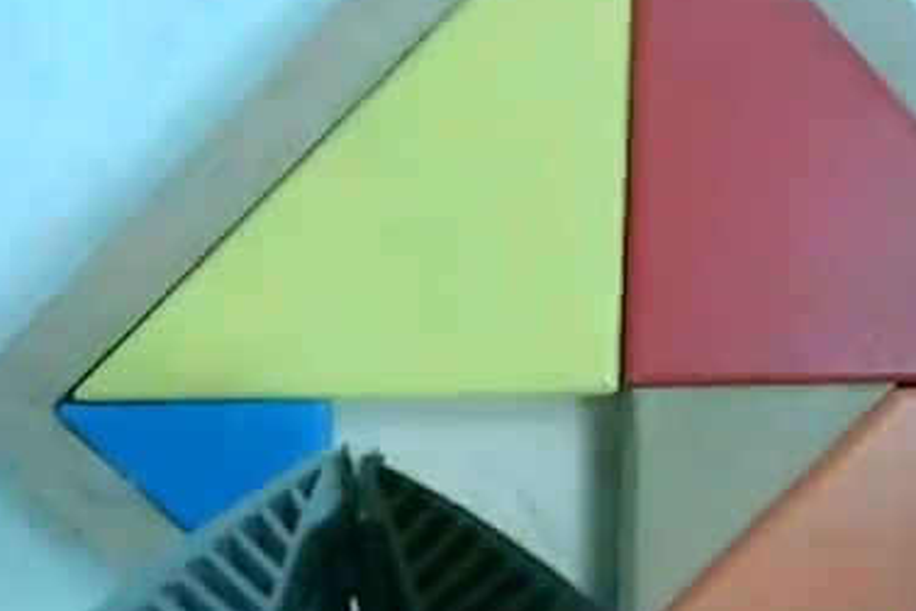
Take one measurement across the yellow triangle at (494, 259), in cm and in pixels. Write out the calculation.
Actual size ≈ 4.9 cm
Endpoints: (350, 115), (617, 381)
Size in pixels = √((617 - 350)² + (381 - 115)²) = 377 px
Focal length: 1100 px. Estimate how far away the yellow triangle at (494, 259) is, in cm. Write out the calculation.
Depth = focal length · actual size / size in pixels = 1100 · 4.9 / 377 = 14.3 cm
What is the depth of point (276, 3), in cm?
14.4
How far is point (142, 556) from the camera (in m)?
0.145
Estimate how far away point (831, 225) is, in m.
0.142
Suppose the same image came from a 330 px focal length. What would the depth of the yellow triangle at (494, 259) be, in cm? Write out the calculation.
Depth = focal length · actual size / size in pixels = 330 · 4.9 / 377 = 4.3 cm
